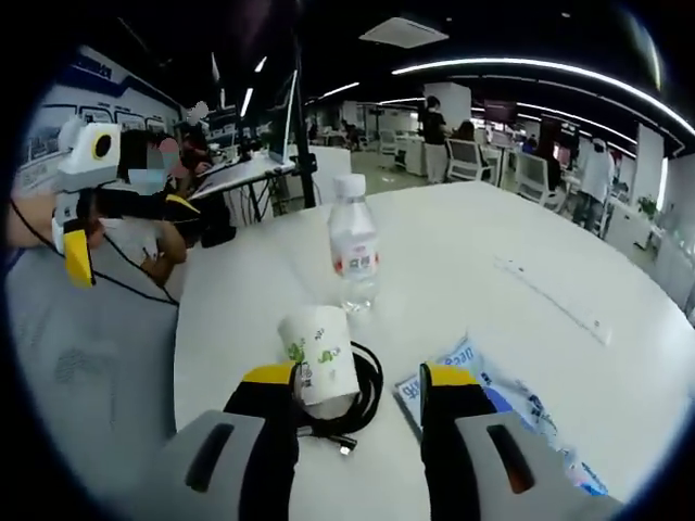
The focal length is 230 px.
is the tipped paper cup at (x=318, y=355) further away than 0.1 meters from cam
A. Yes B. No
A. Yes
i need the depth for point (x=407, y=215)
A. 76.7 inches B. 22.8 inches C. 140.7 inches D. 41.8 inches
B. 22.8 inches
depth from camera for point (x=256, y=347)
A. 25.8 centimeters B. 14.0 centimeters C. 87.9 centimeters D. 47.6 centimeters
A. 25.8 centimeters
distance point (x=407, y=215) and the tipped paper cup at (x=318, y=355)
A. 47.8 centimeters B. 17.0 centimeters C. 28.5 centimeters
A. 47.8 centimeters
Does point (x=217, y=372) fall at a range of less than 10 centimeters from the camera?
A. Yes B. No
B. No
